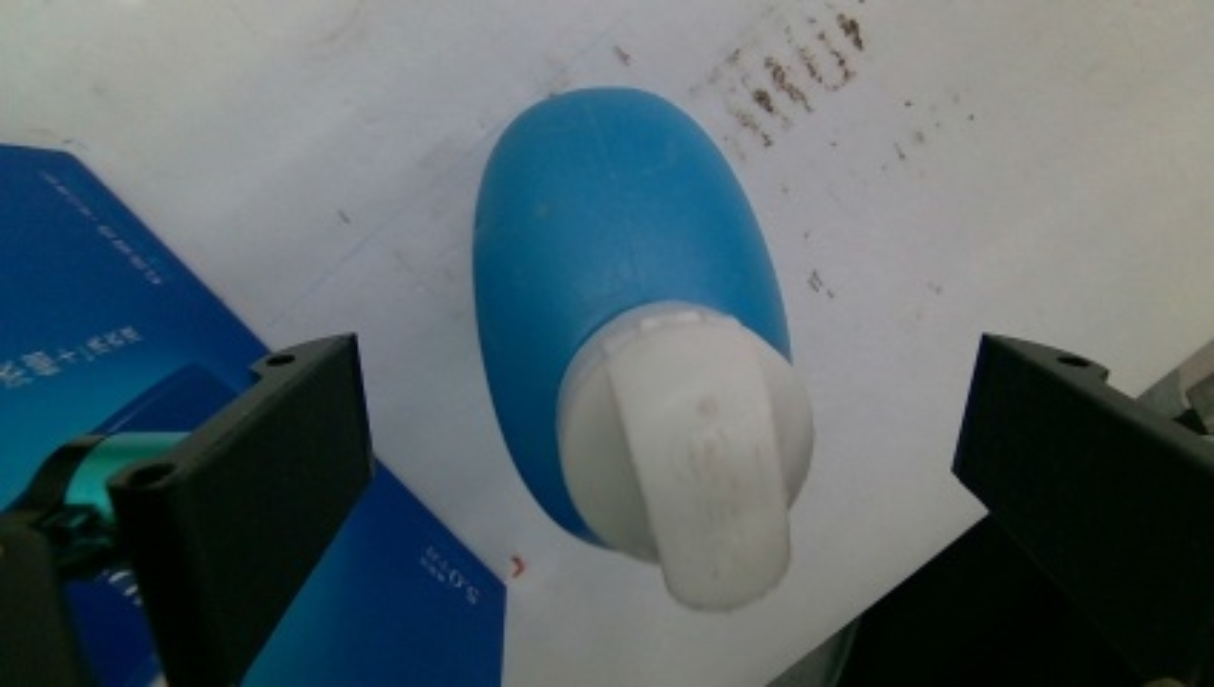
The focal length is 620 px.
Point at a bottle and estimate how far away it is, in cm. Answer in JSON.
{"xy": [645, 390], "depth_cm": 7.4}
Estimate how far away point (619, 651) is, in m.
0.306
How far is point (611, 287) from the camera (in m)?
0.088
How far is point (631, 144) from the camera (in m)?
0.099
